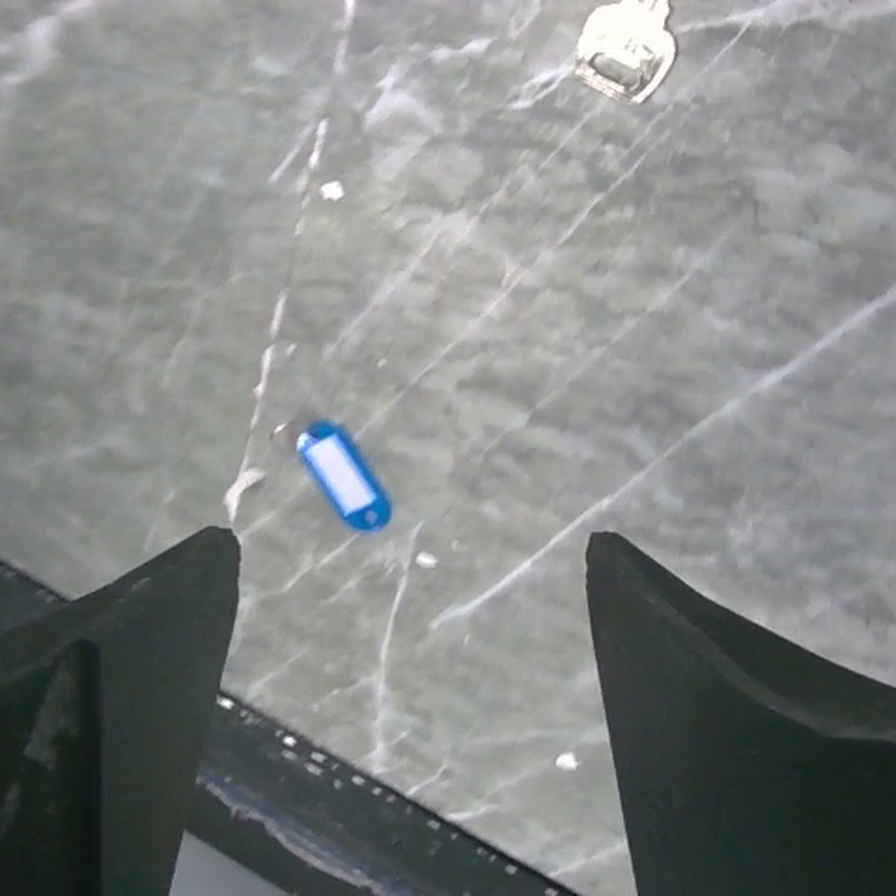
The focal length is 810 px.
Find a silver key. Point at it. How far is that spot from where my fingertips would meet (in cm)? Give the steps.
Where the fingertips would meet: at (407, 546), depth ≈ 14.9 cm
Silver key: at (624, 42), depth ≈ 22.0 cm
Forward = object depth − fingertip depth = 22.0 − 14.9 = 7.1 cm
Right of the fingertips ≈ 5.7 cm
Down from the fingertips ≈ -12.9 cm
Distance = √(forward² + right² + down²) = √(7.1² + 5.7² + (-12.9)²) = 15.8 cm
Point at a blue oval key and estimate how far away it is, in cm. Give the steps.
Location: (327, 448)
Edge pixels: (311, 424), (376, 528)
Size in the image = √((376 − 311)² + (528 − 424)²) = 123 px
Physical size ≈ 4.9 cm
Distance = focal length × physical size / size in the image = 810 × 4.9 / 123 = 32.3 cm
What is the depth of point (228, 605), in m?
0.150
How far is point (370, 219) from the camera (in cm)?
26.9
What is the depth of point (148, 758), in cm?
10.8
